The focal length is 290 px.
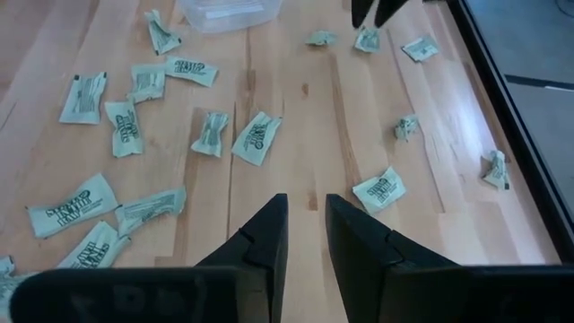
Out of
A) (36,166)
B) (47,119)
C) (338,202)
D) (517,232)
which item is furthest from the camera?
(517,232)

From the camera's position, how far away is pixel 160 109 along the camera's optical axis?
0.306m

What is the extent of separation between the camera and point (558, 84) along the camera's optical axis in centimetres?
204.6

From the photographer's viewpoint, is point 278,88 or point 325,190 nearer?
point 325,190

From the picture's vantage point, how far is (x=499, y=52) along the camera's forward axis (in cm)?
209.8

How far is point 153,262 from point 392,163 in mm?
261

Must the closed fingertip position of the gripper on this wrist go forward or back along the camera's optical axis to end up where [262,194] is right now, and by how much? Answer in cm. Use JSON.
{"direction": "forward", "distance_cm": 17.6}

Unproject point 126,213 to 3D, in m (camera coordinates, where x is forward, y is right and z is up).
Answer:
(0.251, -0.138, -0.046)

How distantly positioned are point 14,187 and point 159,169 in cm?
11.5

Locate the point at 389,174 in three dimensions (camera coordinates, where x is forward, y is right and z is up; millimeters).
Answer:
(323, 116, -16)

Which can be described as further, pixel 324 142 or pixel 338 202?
pixel 324 142

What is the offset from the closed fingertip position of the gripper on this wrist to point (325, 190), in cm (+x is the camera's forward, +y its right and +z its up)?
(19.1, 3.0, -1.3)

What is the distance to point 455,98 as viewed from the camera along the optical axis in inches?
15.90

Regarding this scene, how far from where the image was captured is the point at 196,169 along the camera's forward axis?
0.284 metres

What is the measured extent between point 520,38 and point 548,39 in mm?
278

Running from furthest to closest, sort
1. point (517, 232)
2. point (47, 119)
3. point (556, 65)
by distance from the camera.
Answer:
point (556, 65) > point (517, 232) > point (47, 119)

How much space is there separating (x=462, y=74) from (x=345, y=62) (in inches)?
7.30

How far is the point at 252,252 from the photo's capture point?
0.064 metres

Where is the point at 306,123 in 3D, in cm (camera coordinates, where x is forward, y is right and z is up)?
(33.4, 2.4, 4.2)

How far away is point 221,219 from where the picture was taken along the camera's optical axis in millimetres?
266

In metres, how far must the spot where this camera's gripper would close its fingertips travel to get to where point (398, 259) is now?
0.050

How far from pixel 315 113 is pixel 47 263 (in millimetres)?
284

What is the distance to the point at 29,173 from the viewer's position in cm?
25.2

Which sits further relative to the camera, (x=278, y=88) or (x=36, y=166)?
(x=278, y=88)

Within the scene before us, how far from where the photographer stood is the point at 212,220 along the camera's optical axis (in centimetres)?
26.4

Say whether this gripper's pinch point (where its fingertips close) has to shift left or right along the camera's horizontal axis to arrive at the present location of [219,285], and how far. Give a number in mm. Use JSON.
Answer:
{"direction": "left", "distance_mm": 19}

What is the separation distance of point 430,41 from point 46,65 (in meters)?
0.508
